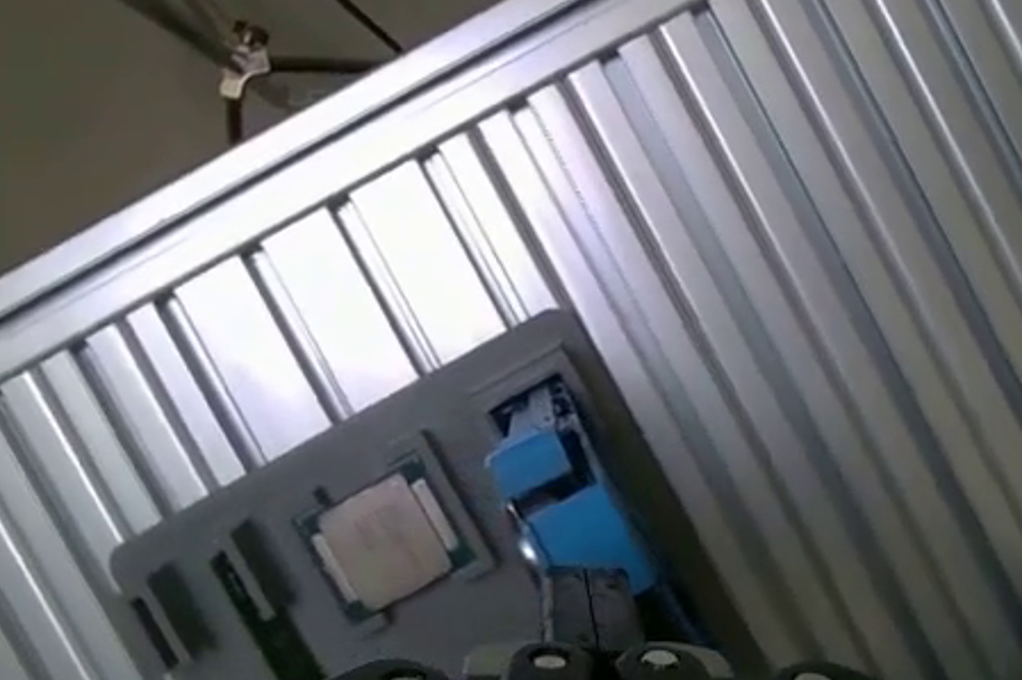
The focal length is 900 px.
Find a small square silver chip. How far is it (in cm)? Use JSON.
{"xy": [385, 540], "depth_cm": 33.4}
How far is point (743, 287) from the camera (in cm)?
35.2
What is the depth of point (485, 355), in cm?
34.5
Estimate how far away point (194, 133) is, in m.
1.11
